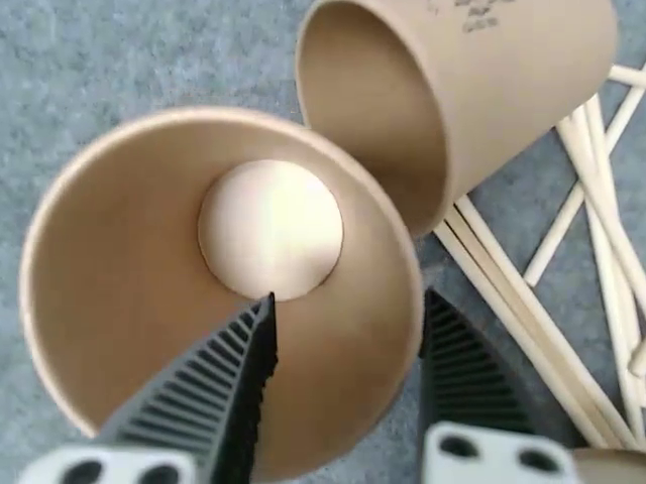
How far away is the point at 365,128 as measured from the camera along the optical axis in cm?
17.2

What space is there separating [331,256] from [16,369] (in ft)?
0.397

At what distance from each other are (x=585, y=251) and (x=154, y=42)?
7.68 inches

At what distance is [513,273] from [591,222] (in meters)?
0.039

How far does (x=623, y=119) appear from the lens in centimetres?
19.6

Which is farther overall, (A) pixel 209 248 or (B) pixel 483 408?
(A) pixel 209 248

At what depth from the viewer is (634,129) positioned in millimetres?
197

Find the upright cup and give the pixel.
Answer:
(122, 283)

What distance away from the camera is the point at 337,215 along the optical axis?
0.179 meters

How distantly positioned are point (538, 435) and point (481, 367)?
0.061 feet

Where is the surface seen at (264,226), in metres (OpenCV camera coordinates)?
(-0.022, -0.007, 0.179)

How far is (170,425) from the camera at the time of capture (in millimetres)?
85

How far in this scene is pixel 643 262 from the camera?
0.187 m

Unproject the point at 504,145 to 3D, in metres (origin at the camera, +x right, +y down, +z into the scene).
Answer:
(0.055, -0.030, 0.137)

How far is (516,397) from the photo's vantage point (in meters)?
0.087

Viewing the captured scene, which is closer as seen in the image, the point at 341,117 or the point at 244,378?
the point at 244,378

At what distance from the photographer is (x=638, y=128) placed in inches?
7.76

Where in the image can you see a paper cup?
(122, 304)

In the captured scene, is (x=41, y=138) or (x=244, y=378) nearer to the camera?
(x=244, y=378)
